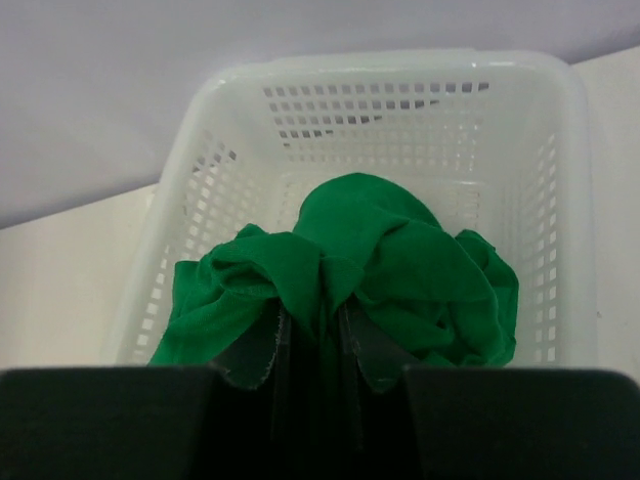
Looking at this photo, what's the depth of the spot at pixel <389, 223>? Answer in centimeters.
15 cm.
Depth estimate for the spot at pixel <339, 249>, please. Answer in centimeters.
14 cm.
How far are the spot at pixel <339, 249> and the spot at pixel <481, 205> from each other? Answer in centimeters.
21 cm.
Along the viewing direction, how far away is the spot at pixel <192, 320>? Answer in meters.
0.14 m.
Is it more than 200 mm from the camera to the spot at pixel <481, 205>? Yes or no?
Yes.
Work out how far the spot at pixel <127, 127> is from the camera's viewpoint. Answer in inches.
14 in.
